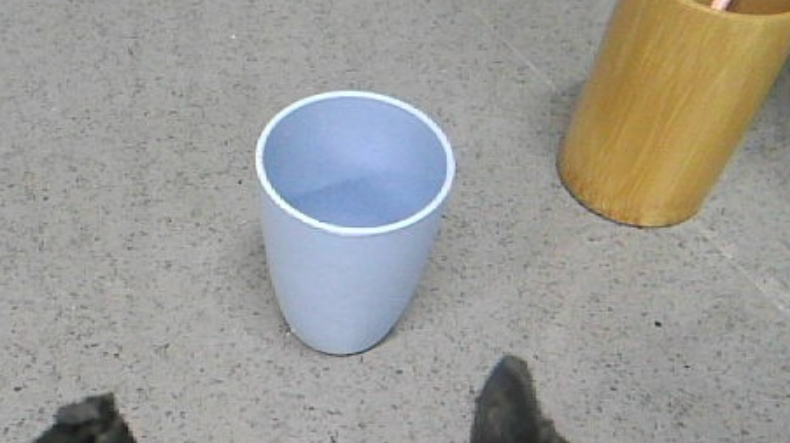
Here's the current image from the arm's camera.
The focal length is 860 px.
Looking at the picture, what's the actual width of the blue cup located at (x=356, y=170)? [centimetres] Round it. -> About 7 cm.
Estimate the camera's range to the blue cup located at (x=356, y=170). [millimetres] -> Maybe 382 mm.
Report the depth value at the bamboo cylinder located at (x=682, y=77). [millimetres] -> 386 mm.
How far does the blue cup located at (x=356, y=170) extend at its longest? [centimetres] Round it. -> I make the blue cup located at (x=356, y=170) about 11 cm.
